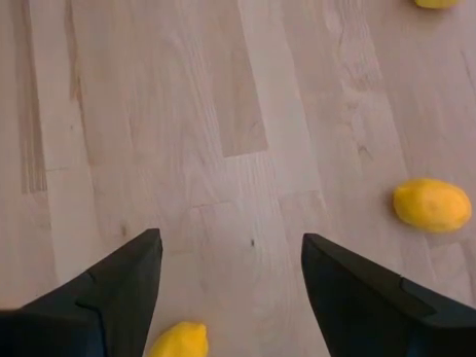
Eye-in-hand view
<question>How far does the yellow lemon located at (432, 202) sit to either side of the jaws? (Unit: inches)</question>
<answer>right: 8 inches</answer>
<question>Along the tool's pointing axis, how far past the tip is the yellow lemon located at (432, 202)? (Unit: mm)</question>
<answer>approx. 180 millimetres</answer>
